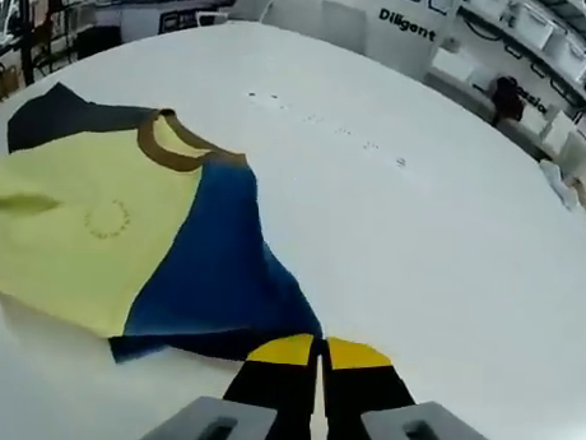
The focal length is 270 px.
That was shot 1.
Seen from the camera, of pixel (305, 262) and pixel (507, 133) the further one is pixel (507, 133).
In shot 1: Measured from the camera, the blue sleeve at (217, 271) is 166 mm away.
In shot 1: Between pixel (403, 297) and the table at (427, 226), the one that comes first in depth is pixel (403, 297).
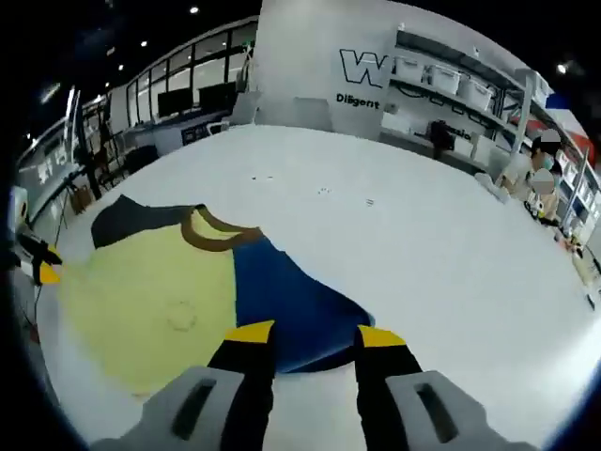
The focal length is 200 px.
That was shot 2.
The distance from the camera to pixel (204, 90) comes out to 2407 mm.
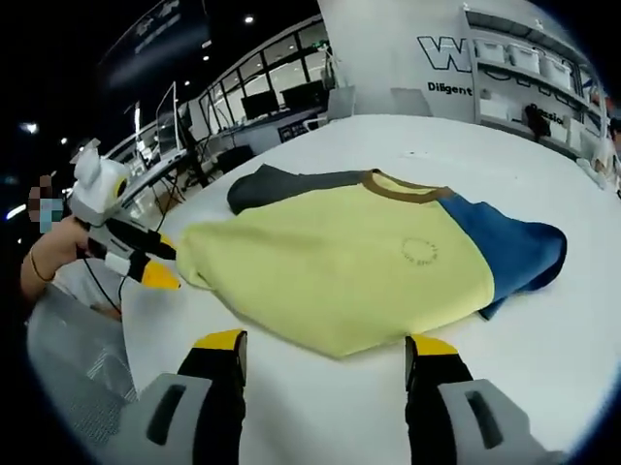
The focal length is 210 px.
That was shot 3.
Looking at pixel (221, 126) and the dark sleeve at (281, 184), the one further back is pixel (221, 126).
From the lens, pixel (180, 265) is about 223 mm away.
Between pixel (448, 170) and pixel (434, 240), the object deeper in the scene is pixel (448, 170).
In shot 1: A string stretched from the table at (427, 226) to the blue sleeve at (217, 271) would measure 207 mm.
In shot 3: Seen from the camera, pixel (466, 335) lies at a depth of 110 mm.
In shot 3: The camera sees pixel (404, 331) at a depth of 125 mm.
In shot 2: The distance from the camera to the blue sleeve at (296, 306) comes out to 157 mm.
